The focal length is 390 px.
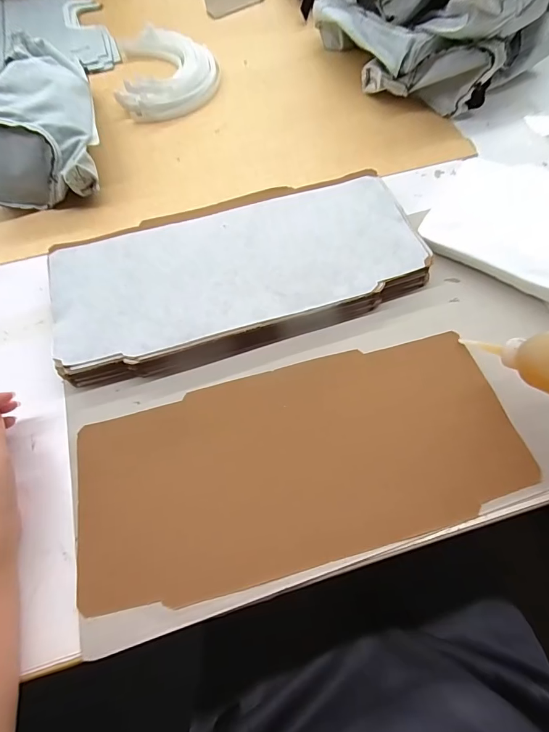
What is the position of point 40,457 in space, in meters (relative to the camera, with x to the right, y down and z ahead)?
(-0.240, 0.094, 0.394)

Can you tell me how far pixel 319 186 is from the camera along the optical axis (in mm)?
509

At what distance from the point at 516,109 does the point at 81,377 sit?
29.67 inches

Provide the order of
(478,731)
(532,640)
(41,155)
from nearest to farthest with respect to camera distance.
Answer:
(478,731) → (532,640) → (41,155)

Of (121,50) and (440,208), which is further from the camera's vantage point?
(121,50)

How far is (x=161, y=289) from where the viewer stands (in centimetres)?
44.6

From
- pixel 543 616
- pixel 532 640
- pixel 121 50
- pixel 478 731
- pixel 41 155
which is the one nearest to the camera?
pixel 478 731

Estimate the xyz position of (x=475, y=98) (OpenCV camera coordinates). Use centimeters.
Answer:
(30.1, -39.9, 57.5)

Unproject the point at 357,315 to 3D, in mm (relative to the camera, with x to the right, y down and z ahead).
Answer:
(97, -59, 448)

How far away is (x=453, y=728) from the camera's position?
33.0 cm

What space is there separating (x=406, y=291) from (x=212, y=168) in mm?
342

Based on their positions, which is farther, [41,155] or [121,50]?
[121,50]

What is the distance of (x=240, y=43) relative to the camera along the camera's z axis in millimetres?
716

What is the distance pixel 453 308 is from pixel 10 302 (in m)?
0.535

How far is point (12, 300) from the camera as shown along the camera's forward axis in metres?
0.472

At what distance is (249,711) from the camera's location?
0.398 meters

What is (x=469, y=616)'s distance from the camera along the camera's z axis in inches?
16.97

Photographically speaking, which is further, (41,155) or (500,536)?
(500,536)

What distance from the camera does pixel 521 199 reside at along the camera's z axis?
502 millimetres

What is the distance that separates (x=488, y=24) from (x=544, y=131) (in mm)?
180

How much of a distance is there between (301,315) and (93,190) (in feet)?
1.179

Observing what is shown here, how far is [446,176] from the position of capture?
1.764ft

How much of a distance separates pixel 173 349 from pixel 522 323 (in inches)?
15.27
